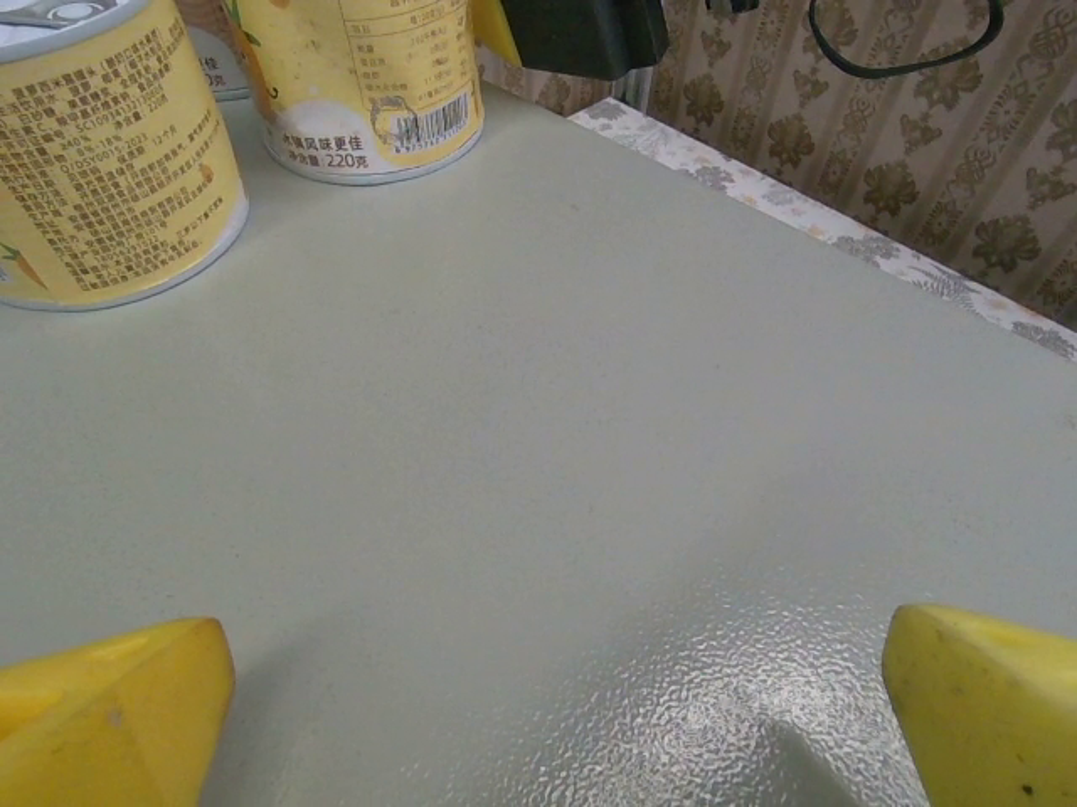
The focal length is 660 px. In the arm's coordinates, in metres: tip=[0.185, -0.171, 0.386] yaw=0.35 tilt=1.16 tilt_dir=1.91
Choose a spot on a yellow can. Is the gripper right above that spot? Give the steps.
Yellow can: pixel (364, 84)
Where the gripper would land: (553, 693)
Error right in the picture ≈ -0.051 m
Error up in the picture ≈ 0.149 m
Picture right, in the arm's axes = (cos(yaw), sin(yaw)) = (cos(0.35), sin(0.35)) = (0.939, 0.343)
Picture up, in the arm's axes = (-sin(yaw), cos(yaw)) = (-0.343, 0.939)
Move = error right × picture right + error up × picture up = -0.051 × (0.939, 0.343) + 0.149 × (-0.343, 0.939) = (-0.099, 0.122) m
Target = tip + move = (0.185, -0.171) + (-0.099, 0.122) = (0.086, -0.049) m
Length of the move = √((-0.099)² + 0.122²) = 0.157 m
Lined up (within 0.02 m)? 0.157 ≥ 0.02, so no
